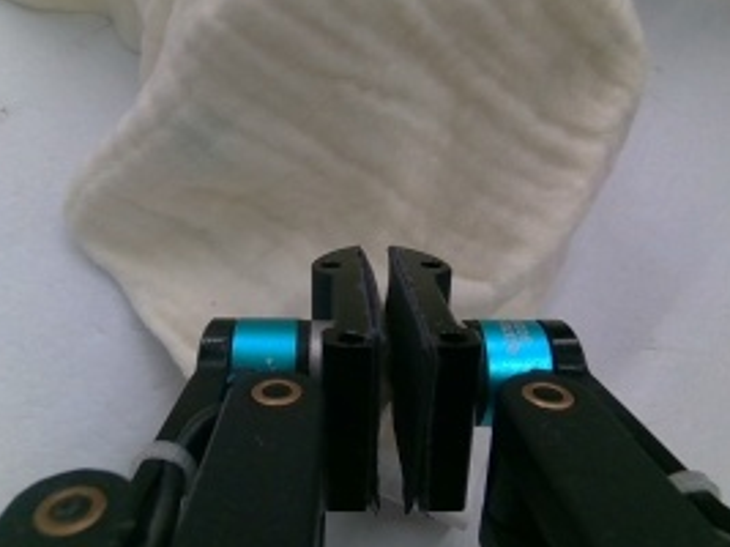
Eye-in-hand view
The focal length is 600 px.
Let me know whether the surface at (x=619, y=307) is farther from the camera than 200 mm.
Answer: no
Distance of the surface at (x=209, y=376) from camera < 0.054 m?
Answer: no
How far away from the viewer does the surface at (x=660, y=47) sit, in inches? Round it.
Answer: The camera is 8 in from the surface at (x=660, y=47).
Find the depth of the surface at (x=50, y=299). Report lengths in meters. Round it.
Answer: 0.13 m from the camera.
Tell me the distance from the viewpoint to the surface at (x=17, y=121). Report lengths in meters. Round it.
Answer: Maybe 0.15 m.
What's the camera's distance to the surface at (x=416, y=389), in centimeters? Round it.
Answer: Roughly 8 cm.
